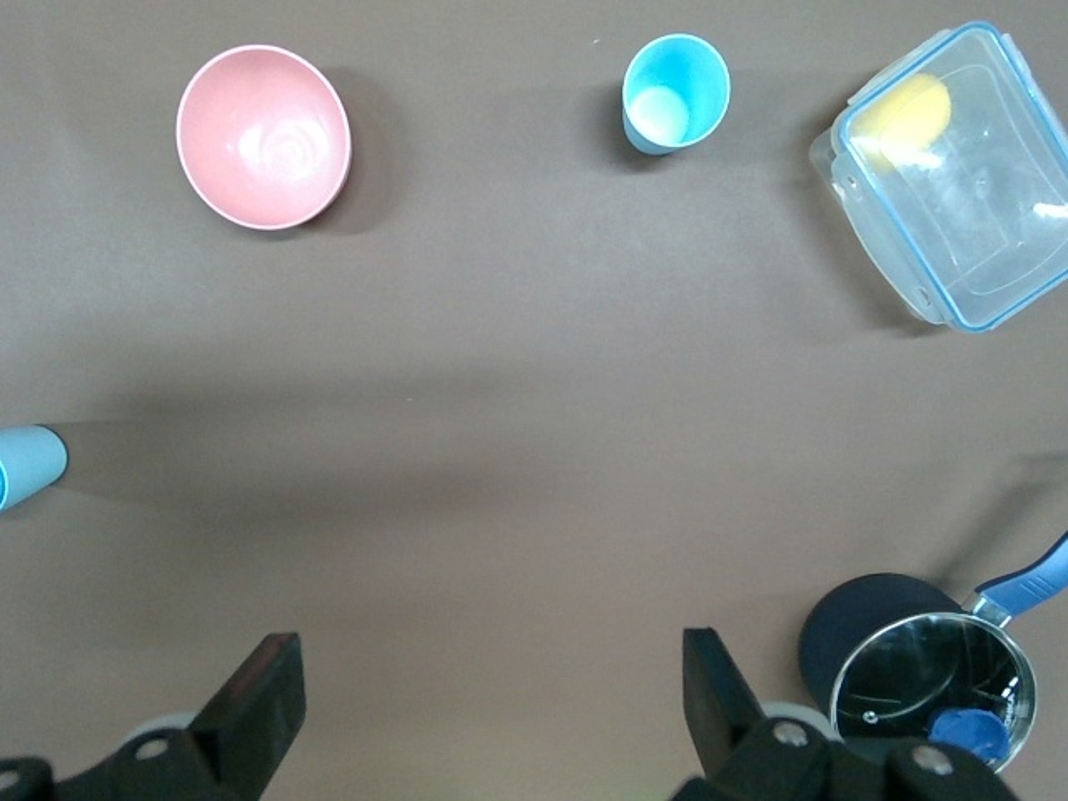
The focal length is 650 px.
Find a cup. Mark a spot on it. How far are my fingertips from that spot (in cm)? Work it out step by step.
Where the fingertips would meet: pixel (495, 638), depth ≈ 16.4 cm
Cup: pixel (676, 82), depth ≈ 51.5 cm
Ahead = object depth - fingertip depth = 51.5 - 16.4 = 35.1 cm
Right of the fingertips ≈ 12.2 cm
Down from the fingertips ≈ -31.7 cm
Total distance = √(ahead² + right² + down²) = √(35.1² + 12.2² + (-31.7)²) = 48.8 cm
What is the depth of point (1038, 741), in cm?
63.2
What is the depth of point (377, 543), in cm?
60.7
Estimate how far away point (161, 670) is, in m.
0.633
